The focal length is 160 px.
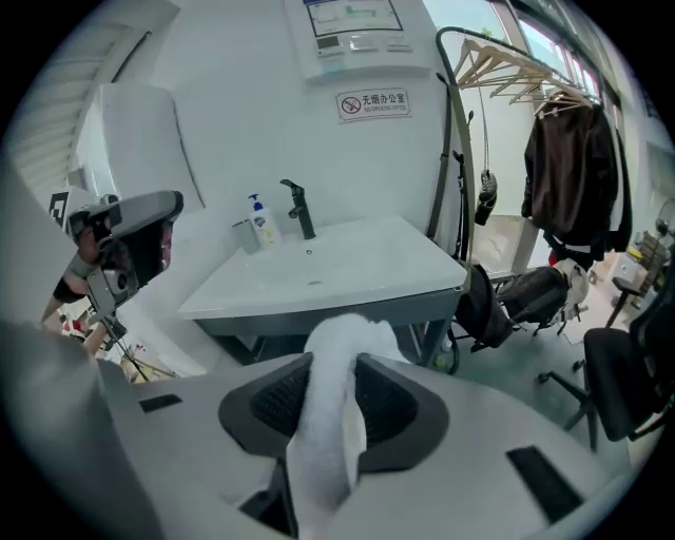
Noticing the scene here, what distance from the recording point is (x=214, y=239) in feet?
1.898

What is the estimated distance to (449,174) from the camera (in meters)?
0.450

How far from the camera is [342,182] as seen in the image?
54.9 cm

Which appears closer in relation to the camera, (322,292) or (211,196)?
(322,292)

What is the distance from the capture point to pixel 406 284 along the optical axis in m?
0.271

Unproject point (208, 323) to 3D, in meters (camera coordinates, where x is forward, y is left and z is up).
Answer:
(0.352, 0.347, -0.136)

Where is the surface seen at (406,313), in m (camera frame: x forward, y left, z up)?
(0.300, -0.141, -0.082)

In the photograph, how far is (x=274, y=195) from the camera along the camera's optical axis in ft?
1.925

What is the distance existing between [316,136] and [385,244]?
1.505 feet

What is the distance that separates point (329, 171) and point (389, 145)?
0.782 feet

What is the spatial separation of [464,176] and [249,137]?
78.8 cm

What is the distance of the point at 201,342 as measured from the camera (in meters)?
0.412

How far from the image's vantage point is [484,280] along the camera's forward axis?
0.506m

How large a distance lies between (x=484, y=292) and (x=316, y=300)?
0.648 m

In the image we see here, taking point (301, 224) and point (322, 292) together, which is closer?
point (322, 292)

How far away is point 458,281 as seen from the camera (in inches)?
10.30

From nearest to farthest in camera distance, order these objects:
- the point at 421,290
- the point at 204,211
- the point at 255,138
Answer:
the point at 421,290 < the point at 255,138 < the point at 204,211
